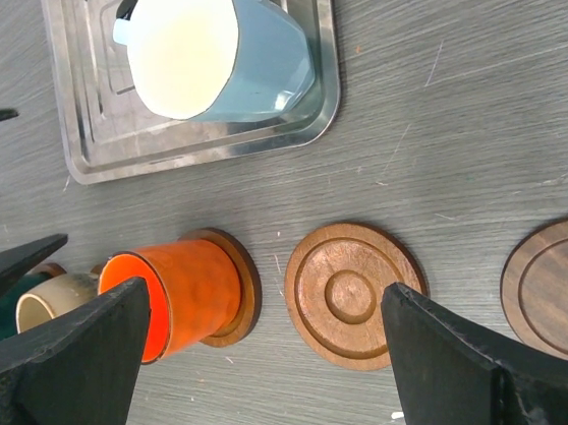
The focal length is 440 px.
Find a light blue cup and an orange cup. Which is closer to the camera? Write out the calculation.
Light blue cup: pixel (271, 79), depth ≈ 26.0 cm
Orange cup: pixel (187, 269), depth ≈ 33.3 cm
Comparison: 26.0 < 33.3
Closer to the camera: light blue cup
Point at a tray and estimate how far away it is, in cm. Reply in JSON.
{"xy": [124, 142], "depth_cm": 45.2}
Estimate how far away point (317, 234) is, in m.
0.33
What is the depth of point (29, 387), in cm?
7.7
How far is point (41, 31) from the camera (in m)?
0.51
